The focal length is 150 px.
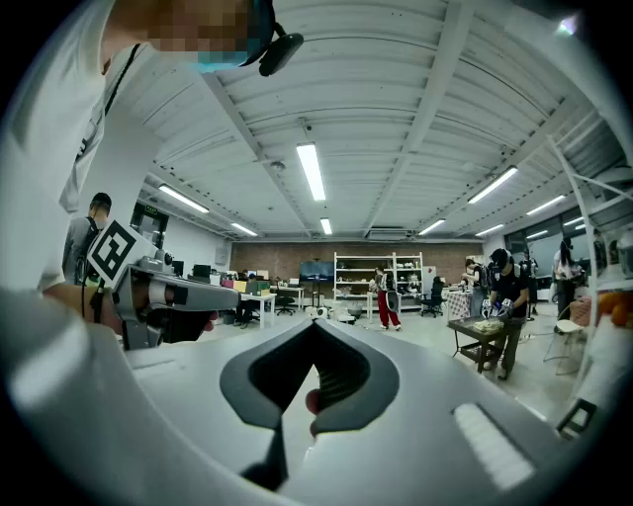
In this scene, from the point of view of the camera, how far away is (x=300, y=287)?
17.697 feet

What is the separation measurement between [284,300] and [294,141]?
14.091 ft

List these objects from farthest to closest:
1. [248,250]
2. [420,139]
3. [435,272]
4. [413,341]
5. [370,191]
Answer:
[248,250] > [435,272] > [370,191] > [413,341] > [420,139]

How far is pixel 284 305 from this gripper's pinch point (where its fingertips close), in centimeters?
496.6

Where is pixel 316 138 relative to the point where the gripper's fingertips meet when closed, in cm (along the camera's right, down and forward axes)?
(0.0, -152.8, 166.8)

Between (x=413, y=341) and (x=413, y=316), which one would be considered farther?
(x=413, y=316)

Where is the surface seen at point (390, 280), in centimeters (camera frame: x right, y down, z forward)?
(170.7, 77.7, 320.3)

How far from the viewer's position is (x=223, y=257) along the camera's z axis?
5305mm

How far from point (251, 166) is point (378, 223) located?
13.148 feet

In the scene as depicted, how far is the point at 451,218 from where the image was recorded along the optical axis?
3634mm

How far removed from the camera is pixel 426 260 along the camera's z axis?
483.5 cm

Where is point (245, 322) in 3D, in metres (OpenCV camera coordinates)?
(-1.631, 1.756, 3.031)

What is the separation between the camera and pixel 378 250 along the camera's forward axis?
5.145 meters

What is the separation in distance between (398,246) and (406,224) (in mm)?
885

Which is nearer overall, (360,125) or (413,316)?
(360,125)

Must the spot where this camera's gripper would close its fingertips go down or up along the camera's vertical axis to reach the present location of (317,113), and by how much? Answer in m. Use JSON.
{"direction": "up", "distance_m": 1.608}

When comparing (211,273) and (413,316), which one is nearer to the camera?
(211,273)

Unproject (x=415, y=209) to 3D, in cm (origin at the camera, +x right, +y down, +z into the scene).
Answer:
(267.3, -101.7, 351.4)

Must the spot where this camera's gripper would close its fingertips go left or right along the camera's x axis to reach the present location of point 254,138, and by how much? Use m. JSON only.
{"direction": "left", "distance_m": 0.854}

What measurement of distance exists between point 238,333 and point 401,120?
4.323 m

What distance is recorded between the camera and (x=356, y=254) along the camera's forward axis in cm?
521.4

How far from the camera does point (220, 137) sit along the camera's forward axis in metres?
1.603

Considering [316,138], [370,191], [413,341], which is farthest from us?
[370,191]

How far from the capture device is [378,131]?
61.90 inches

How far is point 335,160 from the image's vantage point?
2.177 metres

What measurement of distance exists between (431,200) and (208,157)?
4724 mm

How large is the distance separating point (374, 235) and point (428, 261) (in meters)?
2.402
